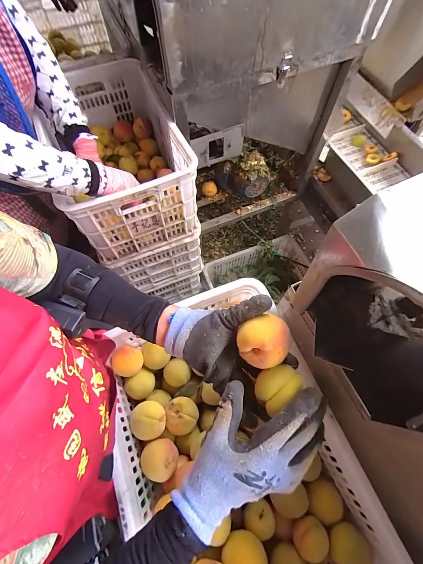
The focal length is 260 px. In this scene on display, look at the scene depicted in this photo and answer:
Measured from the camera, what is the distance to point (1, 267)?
26.4cm

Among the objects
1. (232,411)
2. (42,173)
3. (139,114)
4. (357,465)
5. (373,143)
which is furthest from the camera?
(373,143)

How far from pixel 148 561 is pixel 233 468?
0.118m

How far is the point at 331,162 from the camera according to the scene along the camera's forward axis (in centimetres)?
120.5

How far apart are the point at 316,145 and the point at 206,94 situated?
66.8 centimetres

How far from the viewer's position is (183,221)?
32.61 inches

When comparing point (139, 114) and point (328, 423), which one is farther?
point (139, 114)

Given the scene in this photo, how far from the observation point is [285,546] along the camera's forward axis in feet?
1.493

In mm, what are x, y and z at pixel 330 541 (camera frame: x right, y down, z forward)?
(204, 444, 449)

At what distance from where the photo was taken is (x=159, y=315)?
35.4 cm

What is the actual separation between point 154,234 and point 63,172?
0.333m

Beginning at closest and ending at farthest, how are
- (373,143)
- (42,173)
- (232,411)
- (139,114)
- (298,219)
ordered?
(232,411), (42,173), (139,114), (373,143), (298,219)

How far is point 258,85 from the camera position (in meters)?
0.724

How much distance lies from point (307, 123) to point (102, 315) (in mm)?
1023

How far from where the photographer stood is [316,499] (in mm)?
469

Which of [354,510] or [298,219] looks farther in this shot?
[298,219]

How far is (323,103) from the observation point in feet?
3.004

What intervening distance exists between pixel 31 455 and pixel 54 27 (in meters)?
1.491

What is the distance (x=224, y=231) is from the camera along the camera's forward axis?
5.793ft

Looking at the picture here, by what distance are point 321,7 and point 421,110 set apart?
0.946 m

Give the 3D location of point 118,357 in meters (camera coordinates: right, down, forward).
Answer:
(-0.183, 0.149, 0.517)

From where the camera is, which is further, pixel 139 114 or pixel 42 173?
pixel 139 114

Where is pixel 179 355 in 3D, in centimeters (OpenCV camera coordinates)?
(-4.2, 9.7, 34.6)
